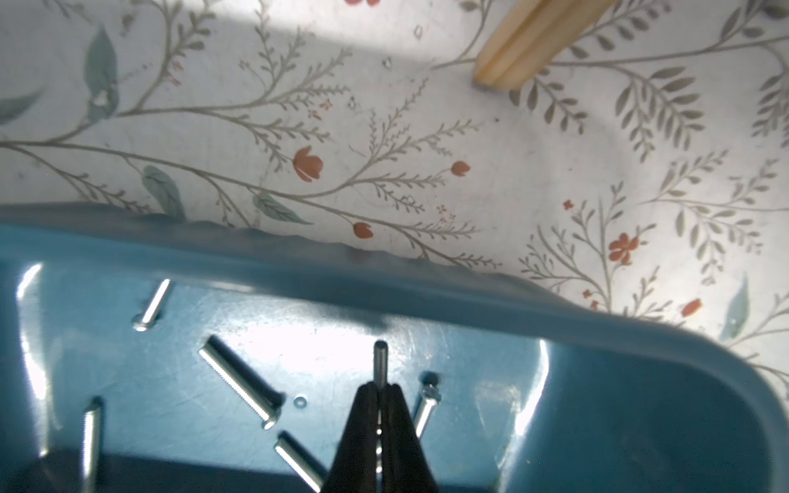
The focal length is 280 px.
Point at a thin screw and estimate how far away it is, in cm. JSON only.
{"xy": [253, 397], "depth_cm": 11.9}
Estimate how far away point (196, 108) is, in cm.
10.2
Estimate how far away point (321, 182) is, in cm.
11.1
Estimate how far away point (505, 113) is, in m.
0.107
